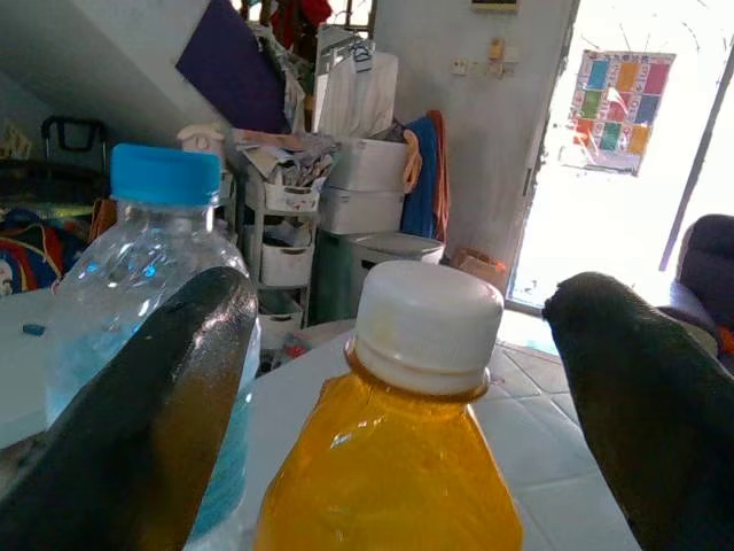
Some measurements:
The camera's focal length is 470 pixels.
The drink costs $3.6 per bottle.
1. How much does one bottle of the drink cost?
One bottle costs $3.6.
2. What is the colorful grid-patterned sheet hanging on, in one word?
Door
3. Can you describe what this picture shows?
Two dark gripper fingers are on either side of a white-capped bottle of orange liquid, with a blue-capped clear bottle nearby and a cluttered room behind.
4. Report the point-to-point distance between the orange juice bottle located at (395, 460) and the spot at (219, 247). (Unit: m) Format: JSON
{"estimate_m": 0.096}
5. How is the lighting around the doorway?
The doorway is very bright and looks overexposed.
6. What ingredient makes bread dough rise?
Yeast
